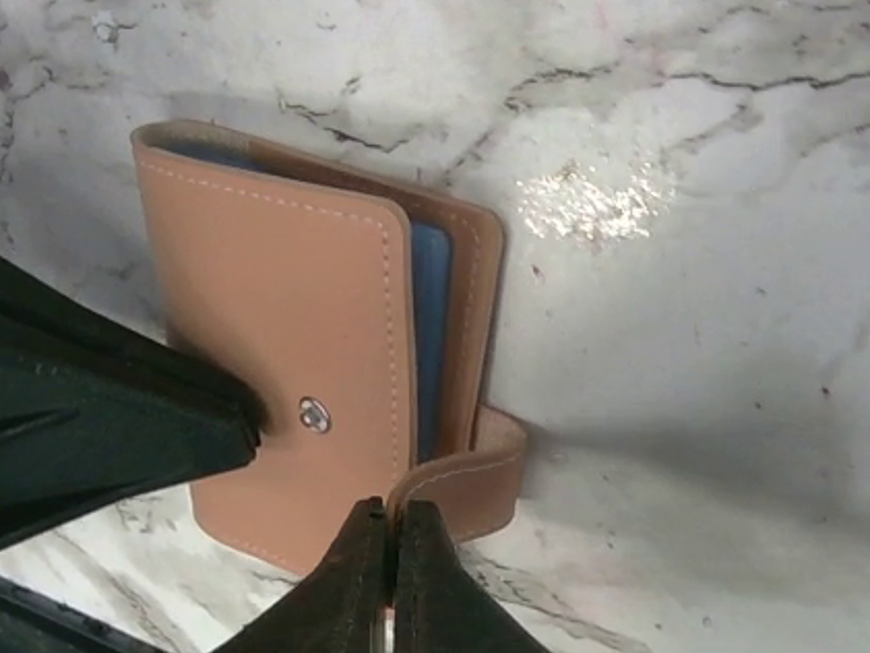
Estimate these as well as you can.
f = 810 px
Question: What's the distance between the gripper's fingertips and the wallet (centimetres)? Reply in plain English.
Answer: It measures 4.4 centimetres.

